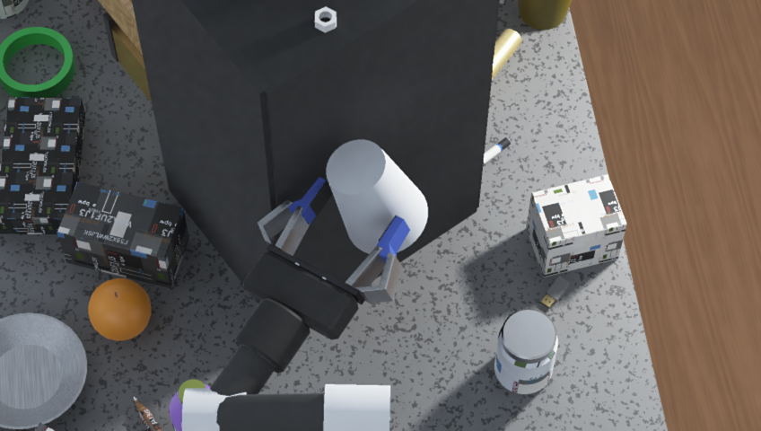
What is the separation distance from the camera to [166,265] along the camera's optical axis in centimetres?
215.3

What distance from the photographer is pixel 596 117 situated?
3410 mm

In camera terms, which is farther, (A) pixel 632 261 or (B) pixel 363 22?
(A) pixel 632 261

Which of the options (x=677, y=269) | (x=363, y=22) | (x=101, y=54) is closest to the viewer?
(x=363, y=22)

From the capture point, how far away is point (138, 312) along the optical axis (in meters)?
2.130

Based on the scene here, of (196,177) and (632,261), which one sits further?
(632,261)

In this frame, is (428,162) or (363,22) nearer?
(363,22)

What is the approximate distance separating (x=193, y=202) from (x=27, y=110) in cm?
25.0

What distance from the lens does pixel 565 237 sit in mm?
2139

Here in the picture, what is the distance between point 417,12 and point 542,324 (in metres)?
0.451

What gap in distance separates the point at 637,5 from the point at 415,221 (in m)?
1.747

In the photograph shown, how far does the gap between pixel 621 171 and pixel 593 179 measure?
47.06 inches

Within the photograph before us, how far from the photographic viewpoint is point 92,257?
2185mm

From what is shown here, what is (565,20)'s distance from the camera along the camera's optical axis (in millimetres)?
2385

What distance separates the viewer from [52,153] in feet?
7.370

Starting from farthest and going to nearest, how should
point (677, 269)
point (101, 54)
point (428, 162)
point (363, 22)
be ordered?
1. point (677, 269)
2. point (101, 54)
3. point (428, 162)
4. point (363, 22)

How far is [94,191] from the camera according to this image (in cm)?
217.7

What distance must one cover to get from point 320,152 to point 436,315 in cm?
38.2

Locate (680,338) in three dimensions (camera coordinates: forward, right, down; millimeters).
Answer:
(3202, 508, 207)

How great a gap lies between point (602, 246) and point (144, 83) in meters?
0.558

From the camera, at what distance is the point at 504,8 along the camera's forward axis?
2.393m

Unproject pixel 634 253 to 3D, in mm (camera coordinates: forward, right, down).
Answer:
(3278, 439, 66)

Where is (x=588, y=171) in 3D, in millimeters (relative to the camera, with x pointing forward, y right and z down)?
(2280, 250, -52)
